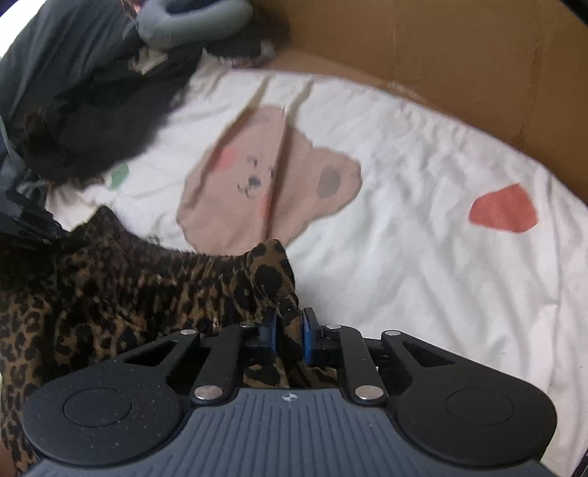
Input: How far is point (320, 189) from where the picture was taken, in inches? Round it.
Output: 9 inches.
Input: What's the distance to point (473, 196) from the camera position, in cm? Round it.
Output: 19 centimetres.
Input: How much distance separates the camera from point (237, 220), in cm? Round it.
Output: 23 centimetres.
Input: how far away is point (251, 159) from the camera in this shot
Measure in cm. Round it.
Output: 26 centimetres.
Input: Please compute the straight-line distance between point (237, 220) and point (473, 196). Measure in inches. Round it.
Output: 8 inches.
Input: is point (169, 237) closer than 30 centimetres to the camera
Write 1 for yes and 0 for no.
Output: 1
